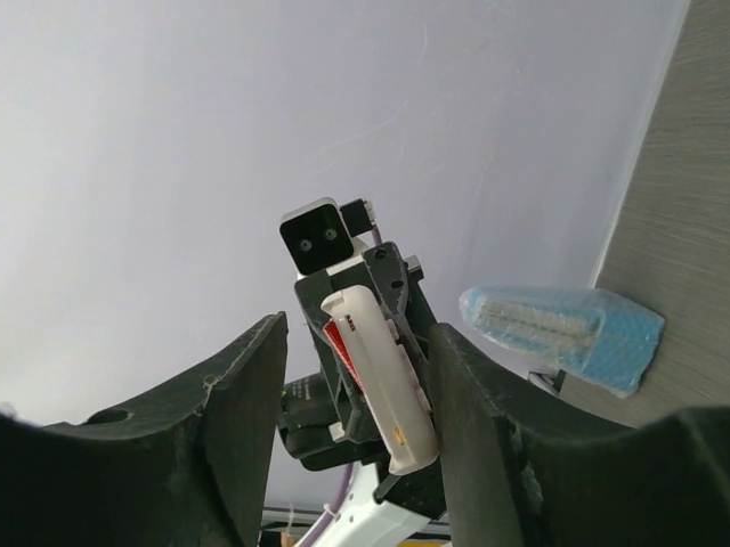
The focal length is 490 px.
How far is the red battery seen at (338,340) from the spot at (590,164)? 0.680 m
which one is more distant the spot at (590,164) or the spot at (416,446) The spot at (590,164)
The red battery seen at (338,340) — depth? 0.142 m
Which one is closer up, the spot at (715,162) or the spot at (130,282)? The spot at (715,162)
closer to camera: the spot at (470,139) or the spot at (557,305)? The spot at (557,305)
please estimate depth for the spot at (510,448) 0.066 m
